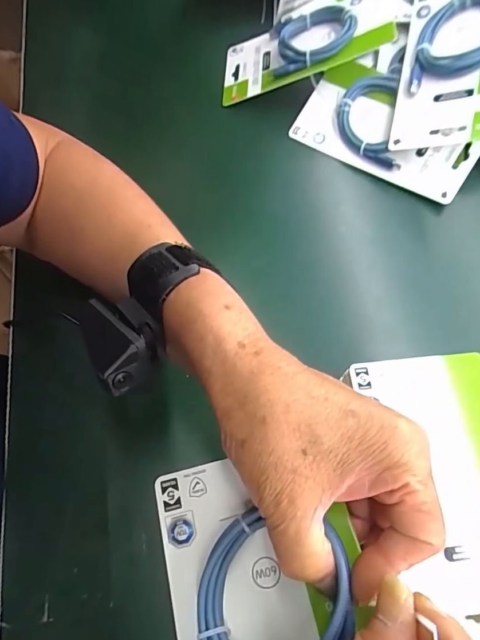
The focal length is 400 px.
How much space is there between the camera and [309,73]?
441 millimetres

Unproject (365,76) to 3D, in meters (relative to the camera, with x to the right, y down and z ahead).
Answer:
(0.126, -0.238, 0.433)

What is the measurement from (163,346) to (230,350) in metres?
0.065

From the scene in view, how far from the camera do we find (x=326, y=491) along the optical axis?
164 millimetres

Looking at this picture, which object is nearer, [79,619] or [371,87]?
[79,619]

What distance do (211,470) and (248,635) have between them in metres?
0.082

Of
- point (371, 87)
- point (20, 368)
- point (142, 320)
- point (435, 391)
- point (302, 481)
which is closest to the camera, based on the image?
point (302, 481)

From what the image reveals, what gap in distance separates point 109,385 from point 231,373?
7.3 cm

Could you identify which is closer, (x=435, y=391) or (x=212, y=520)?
(x=212, y=520)

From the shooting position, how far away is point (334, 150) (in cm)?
44.2

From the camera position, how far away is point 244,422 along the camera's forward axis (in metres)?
0.171

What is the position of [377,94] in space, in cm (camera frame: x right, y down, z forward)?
(14.0, -22.2, 43.5)

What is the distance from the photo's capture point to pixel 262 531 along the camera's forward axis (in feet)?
0.640

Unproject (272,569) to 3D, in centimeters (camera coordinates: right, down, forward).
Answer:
(1.6, 12.8, 18.8)

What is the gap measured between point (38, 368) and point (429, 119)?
40.9cm

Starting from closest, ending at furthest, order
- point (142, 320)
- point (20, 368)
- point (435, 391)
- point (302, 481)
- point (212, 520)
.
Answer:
point (302, 481), point (212, 520), point (142, 320), point (435, 391), point (20, 368)

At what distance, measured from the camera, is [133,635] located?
0.768 feet

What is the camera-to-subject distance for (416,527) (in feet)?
0.517

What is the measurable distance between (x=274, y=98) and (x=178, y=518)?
429 millimetres

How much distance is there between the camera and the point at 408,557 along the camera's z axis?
0.518 ft

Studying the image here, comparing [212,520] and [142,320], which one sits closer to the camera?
[212,520]

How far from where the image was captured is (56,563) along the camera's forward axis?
248 mm

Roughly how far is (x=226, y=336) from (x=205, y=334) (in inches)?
0.41
